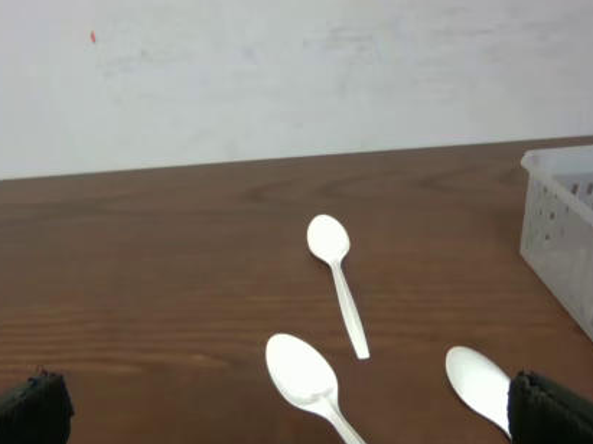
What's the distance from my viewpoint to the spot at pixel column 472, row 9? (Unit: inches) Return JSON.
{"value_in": 20.5}
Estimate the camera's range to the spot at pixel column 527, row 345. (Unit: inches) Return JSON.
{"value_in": 12.6}
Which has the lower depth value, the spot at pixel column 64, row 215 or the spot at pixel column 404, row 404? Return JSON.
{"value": "spot at pixel column 404, row 404"}
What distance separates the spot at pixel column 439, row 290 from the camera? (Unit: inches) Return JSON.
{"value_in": 14.7}
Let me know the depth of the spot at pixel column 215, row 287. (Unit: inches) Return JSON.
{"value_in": 15.4}
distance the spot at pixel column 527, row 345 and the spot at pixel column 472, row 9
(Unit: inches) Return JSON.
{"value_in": 14.8}
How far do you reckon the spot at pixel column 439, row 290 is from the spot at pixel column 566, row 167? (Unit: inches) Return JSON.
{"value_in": 5.4}
